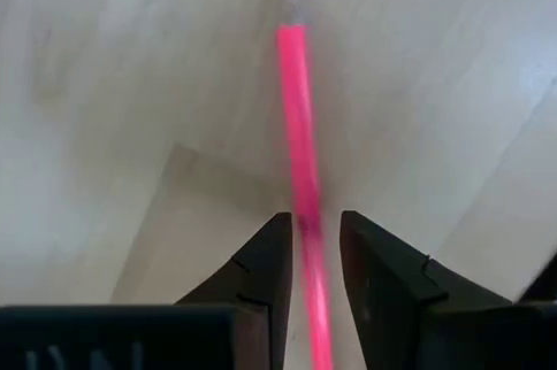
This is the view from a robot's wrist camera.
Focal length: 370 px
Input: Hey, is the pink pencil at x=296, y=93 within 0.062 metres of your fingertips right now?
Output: Yep
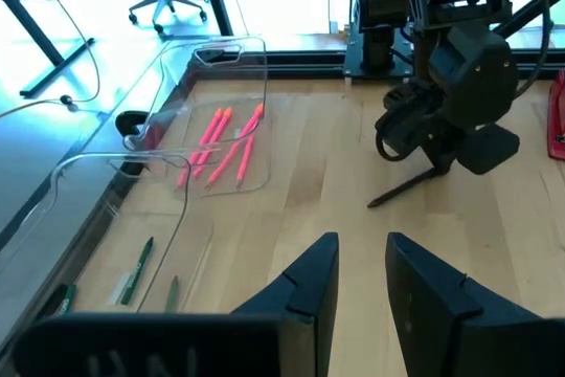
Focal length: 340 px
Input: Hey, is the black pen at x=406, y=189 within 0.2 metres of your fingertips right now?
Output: Nope
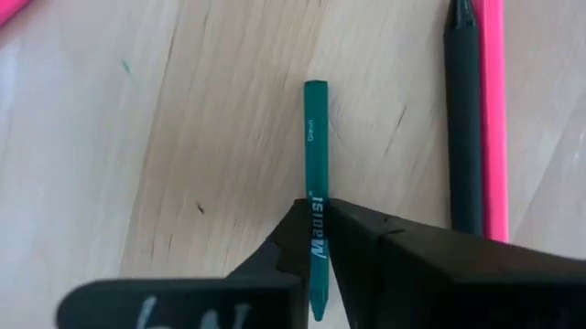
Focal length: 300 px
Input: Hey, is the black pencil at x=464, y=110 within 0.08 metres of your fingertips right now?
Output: Yep
